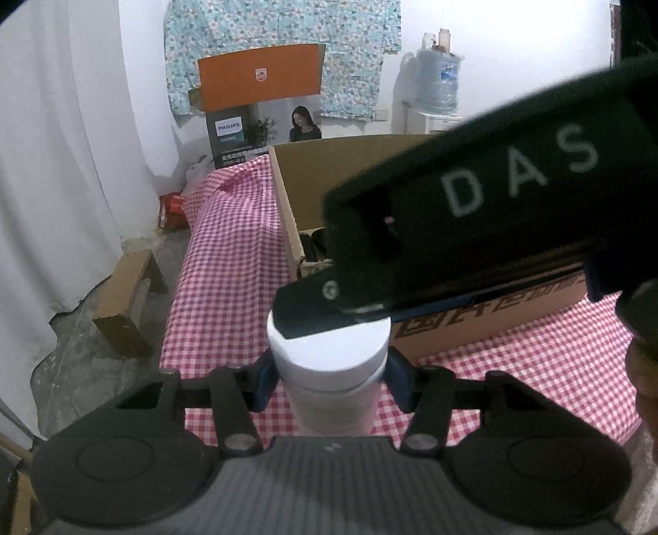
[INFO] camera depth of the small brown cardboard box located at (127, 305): 72cm
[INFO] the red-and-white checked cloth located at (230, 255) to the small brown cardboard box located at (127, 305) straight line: 60cm
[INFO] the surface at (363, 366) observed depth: 11cm
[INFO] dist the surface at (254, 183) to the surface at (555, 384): 51cm
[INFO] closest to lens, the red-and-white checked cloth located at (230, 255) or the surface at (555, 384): the surface at (555, 384)
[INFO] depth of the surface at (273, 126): 111cm
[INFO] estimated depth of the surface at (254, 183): 49cm
